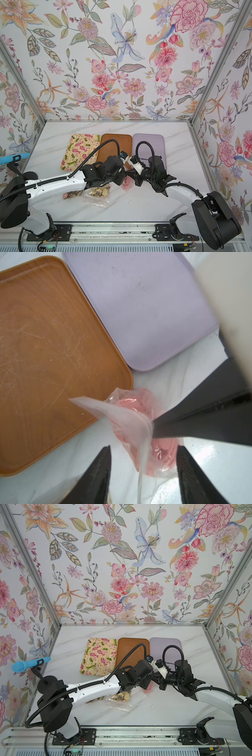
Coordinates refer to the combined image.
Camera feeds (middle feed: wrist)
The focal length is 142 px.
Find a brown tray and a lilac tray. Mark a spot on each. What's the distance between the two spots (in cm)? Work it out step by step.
Brown tray: pixel (32, 350), depth: about 23.4 cm
Lilac tray: pixel (141, 306), depth: about 27.0 cm
Gap across the image: about 19.9 cm
Depth gap = 27.0 - 23.4 = 3.6 cm
Straight-line distance = sqrt(gap across the image^2 + depth gap^2) = sqrt(19.9^2 + 3.6^2) = 20.2 cm
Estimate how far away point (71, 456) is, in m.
0.20
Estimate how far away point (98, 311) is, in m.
0.26
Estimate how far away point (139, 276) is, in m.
0.29
